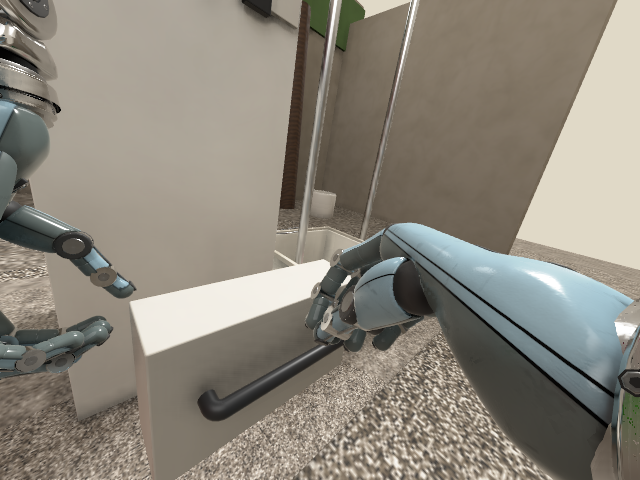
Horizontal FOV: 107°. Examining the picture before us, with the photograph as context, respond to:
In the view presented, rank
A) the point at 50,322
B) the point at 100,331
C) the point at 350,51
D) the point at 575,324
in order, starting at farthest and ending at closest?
the point at 350,51, the point at 50,322, the point at 100,331, the point at 575,324

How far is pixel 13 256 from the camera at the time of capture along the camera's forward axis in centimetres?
93.0

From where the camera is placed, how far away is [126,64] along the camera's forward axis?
0.34 meters

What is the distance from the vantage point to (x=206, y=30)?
1.266ft

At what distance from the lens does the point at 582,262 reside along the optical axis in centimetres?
250.6

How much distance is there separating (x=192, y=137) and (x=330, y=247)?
880 mm

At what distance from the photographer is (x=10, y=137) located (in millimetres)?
147

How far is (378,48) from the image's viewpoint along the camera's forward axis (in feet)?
9.17

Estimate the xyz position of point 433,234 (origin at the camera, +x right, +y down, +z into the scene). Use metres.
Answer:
(0.053, -0.003, 0.110)

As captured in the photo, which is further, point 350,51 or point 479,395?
point 350,51

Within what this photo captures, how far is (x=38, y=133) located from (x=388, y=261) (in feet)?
0.80

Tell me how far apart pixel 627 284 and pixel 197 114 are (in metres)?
3.24

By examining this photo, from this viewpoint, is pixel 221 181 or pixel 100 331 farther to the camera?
pixel 221 181

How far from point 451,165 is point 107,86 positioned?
8.688 feet

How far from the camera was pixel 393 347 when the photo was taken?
77.5 centimetres

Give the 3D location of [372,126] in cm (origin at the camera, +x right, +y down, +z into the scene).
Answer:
(65.5, -141.6, 295.1)

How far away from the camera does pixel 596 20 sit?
5.369 ft

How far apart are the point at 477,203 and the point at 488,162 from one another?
14.63 inches

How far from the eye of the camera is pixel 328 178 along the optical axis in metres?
3.56

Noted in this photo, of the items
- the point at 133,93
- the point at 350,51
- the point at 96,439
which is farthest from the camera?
the point at 350,51

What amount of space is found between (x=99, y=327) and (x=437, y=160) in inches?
110.35

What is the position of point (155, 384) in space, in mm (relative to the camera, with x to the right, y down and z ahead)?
(-127, 111, 182)

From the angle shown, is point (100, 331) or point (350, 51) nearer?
point (100, 331)
